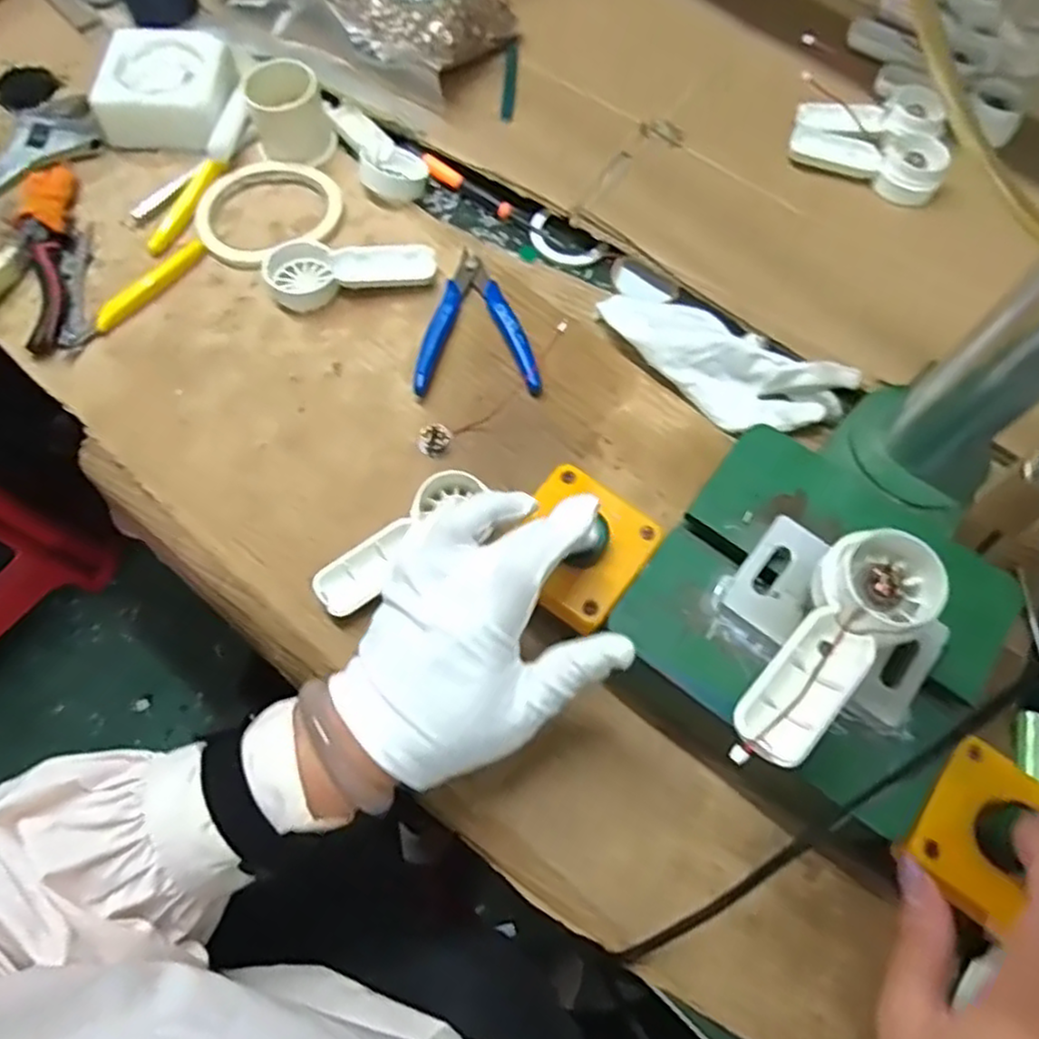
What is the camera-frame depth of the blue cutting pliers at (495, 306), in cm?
47.9
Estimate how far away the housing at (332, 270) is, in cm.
48.9
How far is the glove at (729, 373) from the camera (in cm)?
46.6
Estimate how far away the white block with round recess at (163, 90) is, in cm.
52.9
